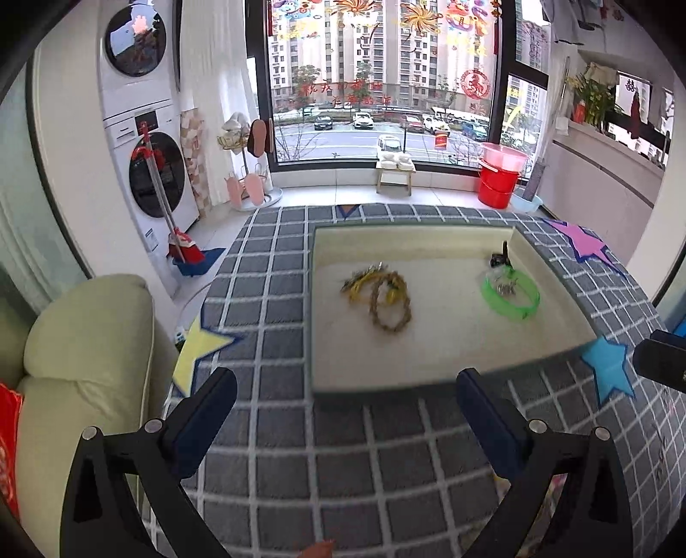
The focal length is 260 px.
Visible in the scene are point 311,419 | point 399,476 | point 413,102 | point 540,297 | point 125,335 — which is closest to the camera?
point 399,476

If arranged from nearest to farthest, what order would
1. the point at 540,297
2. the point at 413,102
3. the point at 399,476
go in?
the point at 399,476, the point at 540,297, the point at 413,102

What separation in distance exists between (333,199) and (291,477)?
5.708 ft

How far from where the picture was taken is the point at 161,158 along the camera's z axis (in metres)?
1.07

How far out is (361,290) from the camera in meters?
0.27

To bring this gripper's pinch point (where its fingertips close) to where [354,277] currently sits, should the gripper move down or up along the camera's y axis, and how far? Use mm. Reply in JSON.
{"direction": "up", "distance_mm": 51}

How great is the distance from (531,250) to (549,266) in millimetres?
40

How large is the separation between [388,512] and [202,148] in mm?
1942

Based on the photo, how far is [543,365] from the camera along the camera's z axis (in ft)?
0.59

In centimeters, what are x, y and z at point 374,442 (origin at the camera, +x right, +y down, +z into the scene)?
(2.0, 10.5, 16.5)

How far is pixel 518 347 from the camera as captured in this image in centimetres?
21.3

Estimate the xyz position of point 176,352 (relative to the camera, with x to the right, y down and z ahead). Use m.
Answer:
(-0.370, 0.128, 0.481)

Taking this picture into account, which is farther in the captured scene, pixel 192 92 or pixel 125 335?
pixel 192 92

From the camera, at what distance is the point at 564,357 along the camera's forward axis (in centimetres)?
18.2

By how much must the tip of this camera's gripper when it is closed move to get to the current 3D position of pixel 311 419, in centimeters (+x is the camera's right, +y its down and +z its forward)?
(-2.5, 5.8, 4.8)

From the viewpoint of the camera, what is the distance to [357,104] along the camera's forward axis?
5.100ft

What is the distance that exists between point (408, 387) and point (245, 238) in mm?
298

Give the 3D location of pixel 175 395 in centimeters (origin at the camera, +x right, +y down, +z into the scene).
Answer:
(-15.0, 8.9, 18.5)

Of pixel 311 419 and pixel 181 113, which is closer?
pixel 311 419

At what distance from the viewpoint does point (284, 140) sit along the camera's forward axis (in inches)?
67.91

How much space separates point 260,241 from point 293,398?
0.754 ft

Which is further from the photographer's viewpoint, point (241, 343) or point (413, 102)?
point (413, 102)

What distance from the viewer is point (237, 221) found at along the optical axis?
1.54m

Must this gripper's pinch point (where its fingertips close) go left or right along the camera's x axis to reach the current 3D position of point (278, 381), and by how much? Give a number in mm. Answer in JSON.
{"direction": "left", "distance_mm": 54}

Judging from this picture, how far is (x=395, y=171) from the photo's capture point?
1667 mm

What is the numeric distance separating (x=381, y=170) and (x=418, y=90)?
711 millimetres

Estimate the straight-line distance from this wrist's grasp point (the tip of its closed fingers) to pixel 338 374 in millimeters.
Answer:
79
